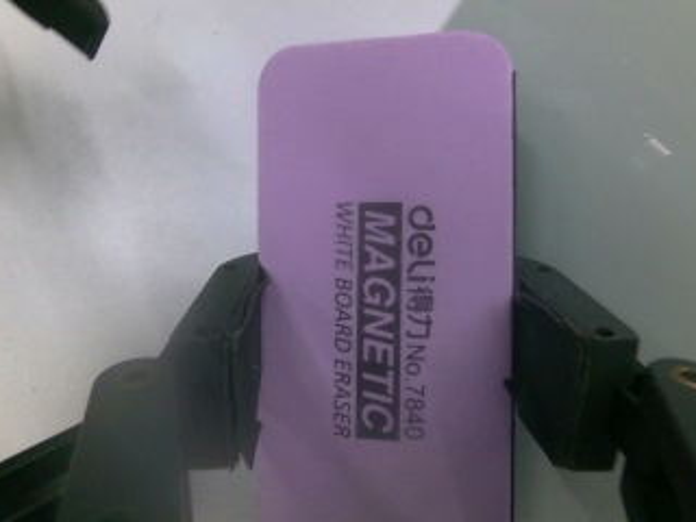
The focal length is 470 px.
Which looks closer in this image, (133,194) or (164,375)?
(164,375)

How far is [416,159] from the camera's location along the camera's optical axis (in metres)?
0.082

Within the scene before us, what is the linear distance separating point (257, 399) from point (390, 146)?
50 mm

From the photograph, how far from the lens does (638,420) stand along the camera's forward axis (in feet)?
0.207

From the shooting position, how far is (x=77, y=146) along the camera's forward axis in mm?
220

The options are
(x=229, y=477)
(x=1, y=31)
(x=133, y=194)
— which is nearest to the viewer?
(x=229, y=477)

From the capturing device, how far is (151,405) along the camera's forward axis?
59 mm

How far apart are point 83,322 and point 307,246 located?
0.125m

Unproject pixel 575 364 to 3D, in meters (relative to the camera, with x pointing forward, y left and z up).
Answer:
(0.066, -0.032, -0.014)

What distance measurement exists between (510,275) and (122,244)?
165 mm

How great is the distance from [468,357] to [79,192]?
0.628 ft

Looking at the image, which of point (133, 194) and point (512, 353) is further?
point (133, 194)

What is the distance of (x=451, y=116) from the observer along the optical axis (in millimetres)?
81

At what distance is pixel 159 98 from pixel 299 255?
208mm

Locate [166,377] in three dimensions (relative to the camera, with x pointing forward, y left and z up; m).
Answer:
(0.064, 0.025, -0.016)

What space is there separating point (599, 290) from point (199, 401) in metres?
0.080

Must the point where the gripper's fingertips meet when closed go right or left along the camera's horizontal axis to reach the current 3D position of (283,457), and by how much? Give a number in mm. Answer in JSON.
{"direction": "left", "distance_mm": 18}

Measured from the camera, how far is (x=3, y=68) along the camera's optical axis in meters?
0.243

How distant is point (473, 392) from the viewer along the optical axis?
0.258 feet

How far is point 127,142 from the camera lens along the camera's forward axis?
227 millimetres

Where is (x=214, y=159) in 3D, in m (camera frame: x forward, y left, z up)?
(0.231, 0.066, 0.050)

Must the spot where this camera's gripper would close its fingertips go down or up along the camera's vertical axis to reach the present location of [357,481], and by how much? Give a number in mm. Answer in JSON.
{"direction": "down", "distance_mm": 32}

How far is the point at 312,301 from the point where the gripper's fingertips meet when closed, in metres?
0.031

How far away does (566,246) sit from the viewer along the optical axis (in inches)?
3.95

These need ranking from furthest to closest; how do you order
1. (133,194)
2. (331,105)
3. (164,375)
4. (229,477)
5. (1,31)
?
1. (1,31)
2. (133,194)
3. (229,477)
4. (331,105)
5. (164,375)

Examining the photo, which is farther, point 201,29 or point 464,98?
point 201,29

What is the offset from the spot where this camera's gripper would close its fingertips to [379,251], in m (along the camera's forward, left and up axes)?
(-0.030, 0.001, 0.008)
